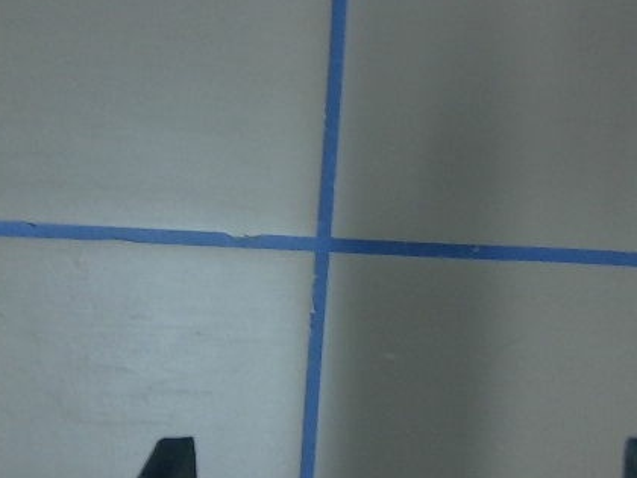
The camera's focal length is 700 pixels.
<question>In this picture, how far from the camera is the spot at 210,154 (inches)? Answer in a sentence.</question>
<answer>The distance between the lens and the spot at 210,154 is 18 in.</answer>
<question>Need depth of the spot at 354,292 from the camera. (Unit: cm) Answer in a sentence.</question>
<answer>In camera coordinates, the spot at 354,292 has a depth of 47 cm.</answer>
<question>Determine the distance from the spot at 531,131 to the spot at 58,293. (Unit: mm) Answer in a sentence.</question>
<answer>The spot at 531,131 and the spot at 58,293 are 331 mm apart.</answer>
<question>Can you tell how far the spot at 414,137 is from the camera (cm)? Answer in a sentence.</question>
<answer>In this image, the depth of the spot at 414,137 is roughly 46 cm.</answer>
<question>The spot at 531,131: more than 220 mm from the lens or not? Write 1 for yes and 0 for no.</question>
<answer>1</answer>
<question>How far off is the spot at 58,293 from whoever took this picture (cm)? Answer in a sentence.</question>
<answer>Along the camera's viewing axis, the spot at 58,293 is 48 cm out.</answer>
